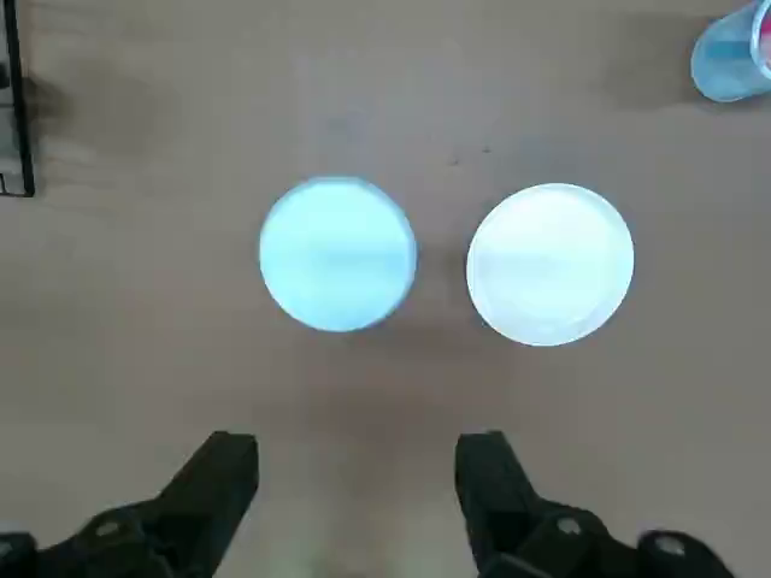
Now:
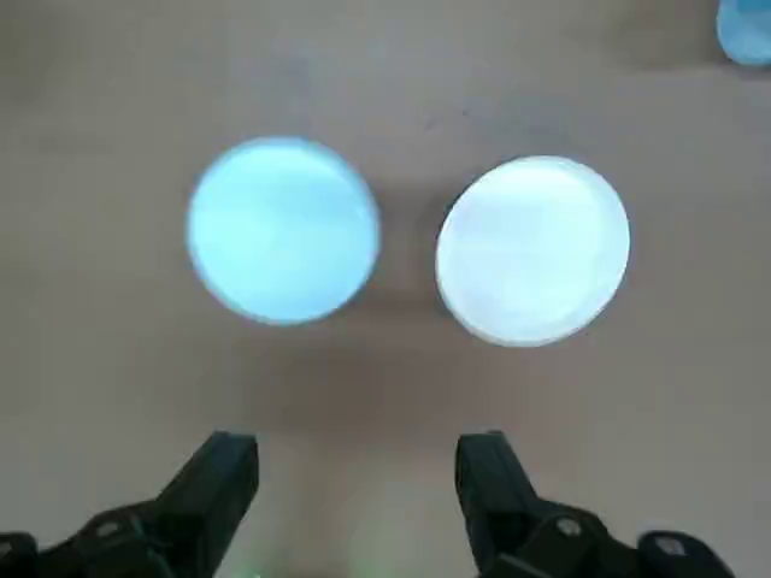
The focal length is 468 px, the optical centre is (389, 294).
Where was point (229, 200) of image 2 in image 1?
[292, 228]
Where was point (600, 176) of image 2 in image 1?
[605, 199]
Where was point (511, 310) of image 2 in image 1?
[533, 317]
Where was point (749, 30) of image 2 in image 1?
[719, 77]
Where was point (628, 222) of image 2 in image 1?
[631, 238]
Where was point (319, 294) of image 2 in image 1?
[366, 306]
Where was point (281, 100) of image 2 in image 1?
[334, 146]
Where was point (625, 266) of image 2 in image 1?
[631, 276]
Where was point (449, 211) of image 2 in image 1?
[476, 232]
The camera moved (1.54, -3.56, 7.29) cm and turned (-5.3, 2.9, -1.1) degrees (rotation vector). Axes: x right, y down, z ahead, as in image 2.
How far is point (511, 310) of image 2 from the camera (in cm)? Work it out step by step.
Same point in image 1: (533, 317)
Lens distortion: small
Without the rotation = (533, 317) rotated by (5.3, -2.9, 1.1) degrees = (507, 276)
Disparity in y = 276 − 310 = -34 px
Pixels from centre = 276 − 294 = -18 px
Depth = (focal length × move down − pixels from centre × move ahead) / disparity = (468 × (-3.56) − (-18) × 7.29) / (-34) = (-1666.08 − (-131.22)) / (-34) = -1534.86 / (-34) = 45.1 cm
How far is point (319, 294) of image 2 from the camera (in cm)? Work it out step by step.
Same point in image 1: (366, 306)
Lens distortion: small
Without the rotation = (366, 306) rotated by (5.3, -2.9, 1.1) degrees = (342, 262)
Disparity in y = 262 − 294 = -32 px
Pixels from centre = 262 − 294 = -32 px
Depth = (focal length × move down − pixels from centre × move ahead) / disparity = (468 × (-3.56) − (-32) × 7.29) / (-32) = (-1666.08 − (-233.28)) / (-32) = -1432.8 / (-32) = 44.8 cm
